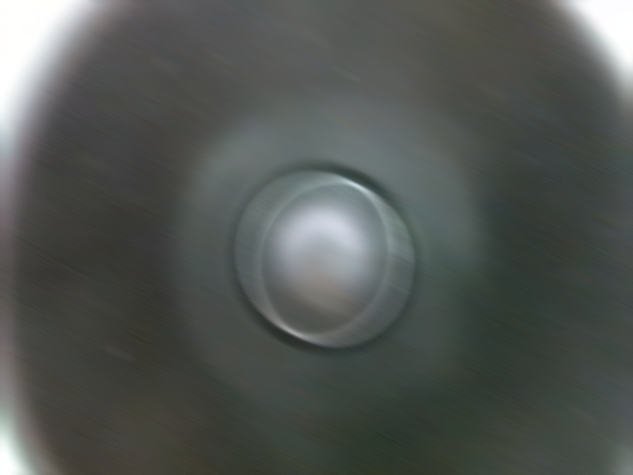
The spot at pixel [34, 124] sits 5.4 centimeters from the camera.
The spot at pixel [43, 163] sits 5.6 centimeters from the camera.
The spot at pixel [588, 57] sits 5.5 centimeters from the camera.
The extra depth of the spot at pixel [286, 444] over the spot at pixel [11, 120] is 2.1 centimeters.
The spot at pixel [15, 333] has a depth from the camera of 5.1 centimeters.
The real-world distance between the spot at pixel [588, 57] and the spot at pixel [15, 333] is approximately 12.4 centimeters.
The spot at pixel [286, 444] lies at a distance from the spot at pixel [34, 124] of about 9.2 centimeters.
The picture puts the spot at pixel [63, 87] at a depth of 5.6 centimeters.
